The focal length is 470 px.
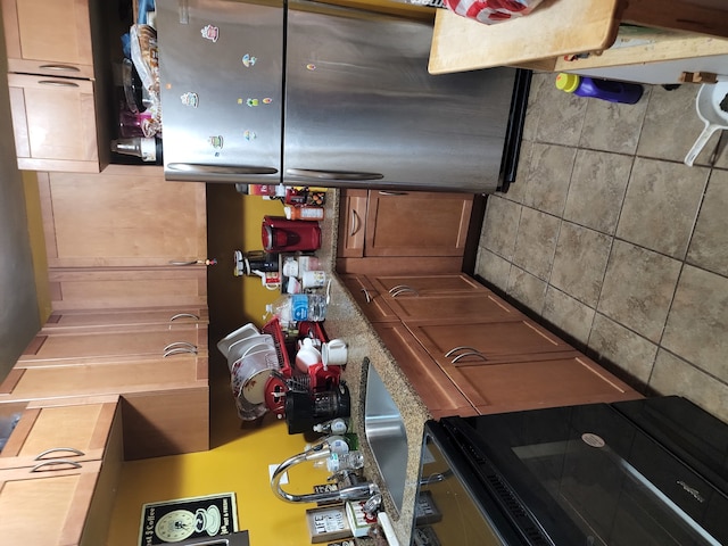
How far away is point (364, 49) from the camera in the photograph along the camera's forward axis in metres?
1.31

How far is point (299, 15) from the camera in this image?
4.06ft

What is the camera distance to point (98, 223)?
1.70 meters

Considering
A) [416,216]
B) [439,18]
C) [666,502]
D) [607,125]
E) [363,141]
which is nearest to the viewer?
[666,502]

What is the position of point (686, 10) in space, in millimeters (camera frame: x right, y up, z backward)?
(335, 272, -487)

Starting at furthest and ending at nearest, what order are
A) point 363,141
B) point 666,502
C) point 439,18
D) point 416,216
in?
point 416,216 > point 363,141 > point 439,18 > point 666,502

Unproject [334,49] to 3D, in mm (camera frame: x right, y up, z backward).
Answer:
(-80, 614, -1287)

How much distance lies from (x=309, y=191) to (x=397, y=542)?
114cm

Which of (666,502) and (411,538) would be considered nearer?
(666,502)

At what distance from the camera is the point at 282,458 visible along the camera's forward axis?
1543 mm

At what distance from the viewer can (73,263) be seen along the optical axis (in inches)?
67.7

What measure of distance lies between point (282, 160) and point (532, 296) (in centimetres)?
86

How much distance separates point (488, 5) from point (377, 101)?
82 centimetres

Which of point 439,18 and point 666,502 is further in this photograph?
point 439,18

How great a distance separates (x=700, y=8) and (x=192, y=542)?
1447 mm

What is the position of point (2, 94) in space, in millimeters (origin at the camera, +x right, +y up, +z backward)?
(-1280, 631, -1662)

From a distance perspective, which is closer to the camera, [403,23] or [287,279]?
[403,23]

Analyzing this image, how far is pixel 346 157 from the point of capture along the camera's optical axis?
138cm

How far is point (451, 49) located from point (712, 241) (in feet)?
2.10

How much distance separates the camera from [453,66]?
0.83 metres

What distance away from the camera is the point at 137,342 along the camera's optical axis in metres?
1.63

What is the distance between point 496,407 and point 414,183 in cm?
76

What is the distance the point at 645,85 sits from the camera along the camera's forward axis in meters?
1.07
